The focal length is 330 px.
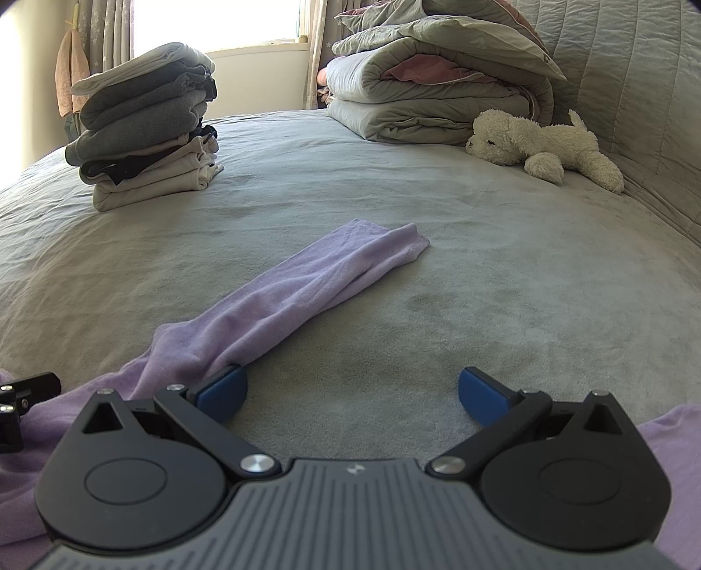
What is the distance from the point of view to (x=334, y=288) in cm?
18.5

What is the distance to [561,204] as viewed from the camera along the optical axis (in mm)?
366

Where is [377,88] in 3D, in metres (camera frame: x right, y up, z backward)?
(0.051, 0.418, -0.579)

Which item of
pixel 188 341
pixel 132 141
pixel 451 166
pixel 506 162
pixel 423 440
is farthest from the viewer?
pixel 506 162

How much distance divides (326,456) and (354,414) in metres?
0.02

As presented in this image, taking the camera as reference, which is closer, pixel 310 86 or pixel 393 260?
pixel 393 260

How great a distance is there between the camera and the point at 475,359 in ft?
0.50

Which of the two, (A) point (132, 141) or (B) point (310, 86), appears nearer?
(A) point (132, 141)

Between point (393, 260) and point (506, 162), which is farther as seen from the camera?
point (506, 162)

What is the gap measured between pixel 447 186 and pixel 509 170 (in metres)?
0.18

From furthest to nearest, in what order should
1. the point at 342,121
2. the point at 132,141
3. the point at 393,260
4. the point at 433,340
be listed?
the point at 342,121, the point at 132,141, the point at 393,260, the point at 433,340

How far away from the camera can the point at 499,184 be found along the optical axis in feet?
1.33

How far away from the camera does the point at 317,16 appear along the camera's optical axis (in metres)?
1.64

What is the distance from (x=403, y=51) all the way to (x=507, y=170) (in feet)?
1.13

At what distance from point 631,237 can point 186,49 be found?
607 millimetres

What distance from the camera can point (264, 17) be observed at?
1.75 meters

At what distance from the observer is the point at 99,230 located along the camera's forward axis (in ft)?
0.90

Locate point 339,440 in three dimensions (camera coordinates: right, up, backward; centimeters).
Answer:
(-0.5, -5.8, -11.6)

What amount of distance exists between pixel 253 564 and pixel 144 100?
0.45m

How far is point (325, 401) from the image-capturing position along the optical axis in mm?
132

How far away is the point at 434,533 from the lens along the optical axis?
0.04m

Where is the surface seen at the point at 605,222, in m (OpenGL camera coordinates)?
(0.342, 0.094, -0.337)

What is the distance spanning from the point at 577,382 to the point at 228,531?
168mm
